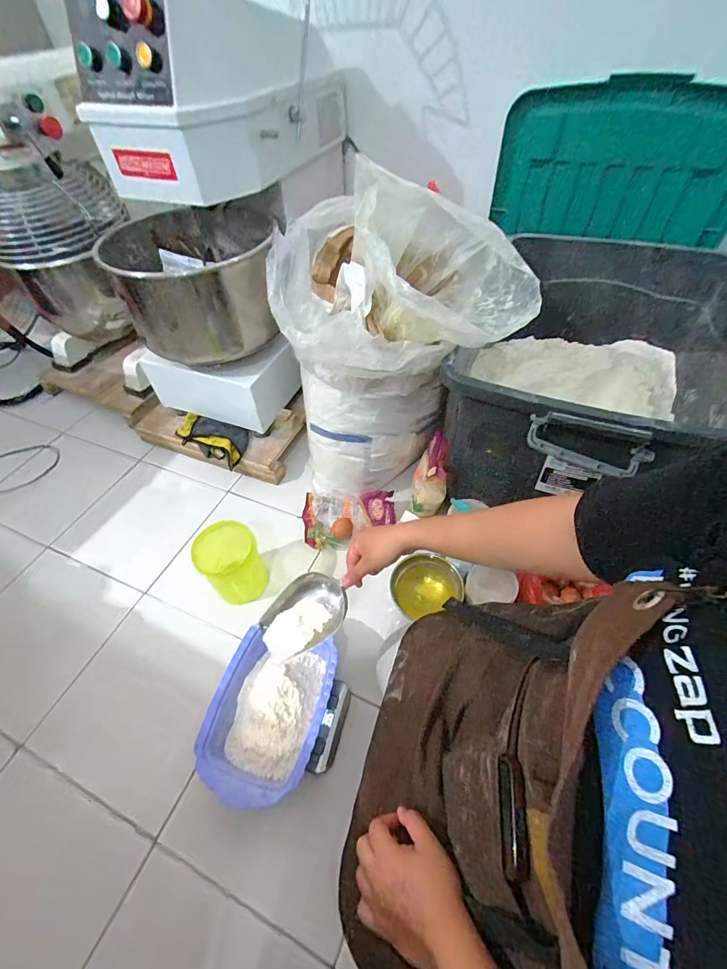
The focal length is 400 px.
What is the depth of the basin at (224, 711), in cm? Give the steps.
Edge pixels: (327, 639), (267, 807)
Physical size: about 28.9 cm
Size in pixels = sqrt((327 - 267)^2 + (807 - 639)^2) = 178 px
Depth = focal length * physical size / size in pixels = 400 * 28.9 / 178 = 64.9 cm
